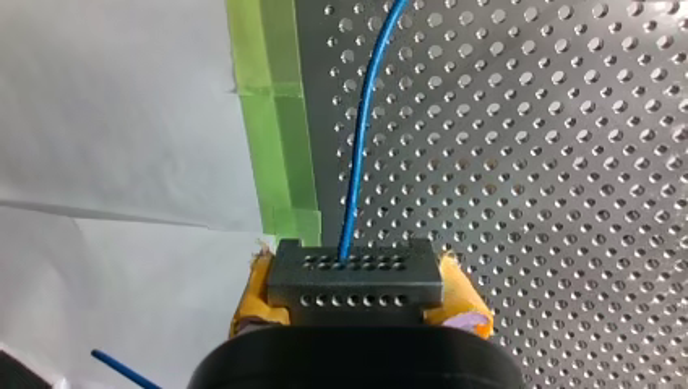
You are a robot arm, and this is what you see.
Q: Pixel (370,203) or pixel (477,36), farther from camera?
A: Looking at pixel (370,203) and pixel (477,36), the one further back is pixel (370,203).
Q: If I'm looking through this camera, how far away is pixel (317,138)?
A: The depth at pixel (317,138) is 372 mm.
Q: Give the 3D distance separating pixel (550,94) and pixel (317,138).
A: In the real scene, pixel (550,94) and pixel (317,138) are separated by 167 mm, point to point.
